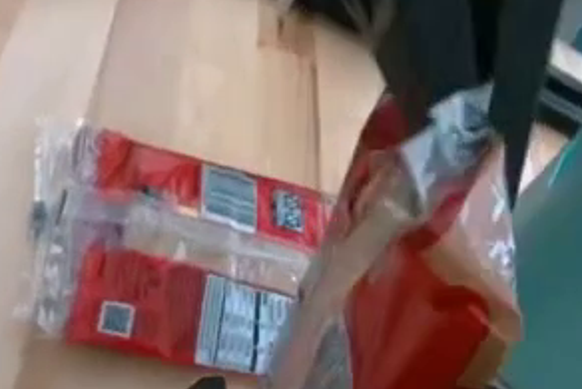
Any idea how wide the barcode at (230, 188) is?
27 millimeters.
